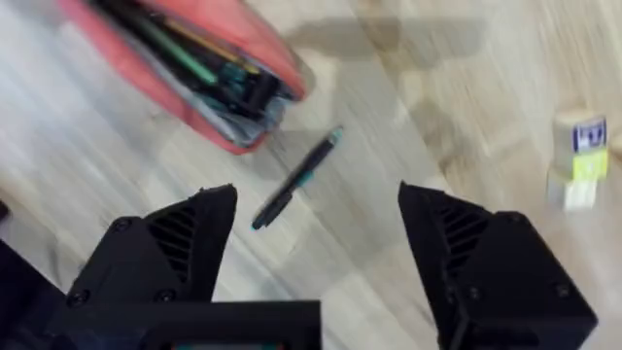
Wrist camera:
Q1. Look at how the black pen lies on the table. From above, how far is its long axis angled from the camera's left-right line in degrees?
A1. 51

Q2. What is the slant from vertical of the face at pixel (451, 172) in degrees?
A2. 90

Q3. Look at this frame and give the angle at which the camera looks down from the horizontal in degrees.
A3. 67

